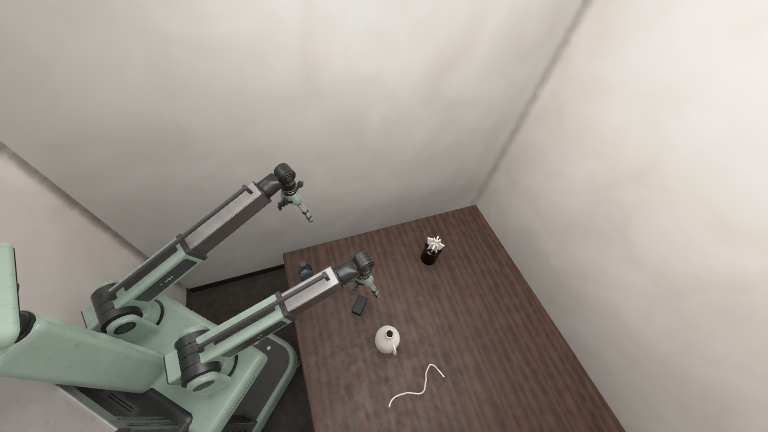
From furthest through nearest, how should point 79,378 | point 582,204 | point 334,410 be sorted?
1. point 582,204
2. point 334,410
3. point 79,378

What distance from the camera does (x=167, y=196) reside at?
1.371m

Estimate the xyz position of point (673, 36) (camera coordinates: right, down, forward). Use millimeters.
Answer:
(1077, -668, 1056)

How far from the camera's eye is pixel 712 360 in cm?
116.7

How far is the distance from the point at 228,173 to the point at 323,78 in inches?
25.97

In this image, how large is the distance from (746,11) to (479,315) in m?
1.434

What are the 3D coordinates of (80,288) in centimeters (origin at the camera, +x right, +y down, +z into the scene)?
(-127.5, 30.5, 119.2)

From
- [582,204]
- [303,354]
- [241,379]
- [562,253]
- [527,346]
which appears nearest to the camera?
[241,379]

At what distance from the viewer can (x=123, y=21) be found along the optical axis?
83.4 cm

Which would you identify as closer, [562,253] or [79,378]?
[79,378]

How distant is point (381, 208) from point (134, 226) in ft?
4.642

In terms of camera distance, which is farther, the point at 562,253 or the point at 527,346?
the point at 562,253

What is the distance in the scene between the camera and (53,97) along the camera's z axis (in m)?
0.920

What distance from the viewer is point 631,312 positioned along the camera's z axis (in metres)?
1.433

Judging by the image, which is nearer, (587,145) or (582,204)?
(587,145)

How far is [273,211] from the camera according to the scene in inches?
67.56

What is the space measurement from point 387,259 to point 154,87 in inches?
48.51

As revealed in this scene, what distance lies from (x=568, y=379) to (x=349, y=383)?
3.316ft

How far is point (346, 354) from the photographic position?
4.250 feet

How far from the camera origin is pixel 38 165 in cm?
106.6

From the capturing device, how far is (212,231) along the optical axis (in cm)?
95.2

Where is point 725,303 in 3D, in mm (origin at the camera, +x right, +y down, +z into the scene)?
(1311, 336, 1089)

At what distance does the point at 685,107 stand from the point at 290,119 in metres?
1.567
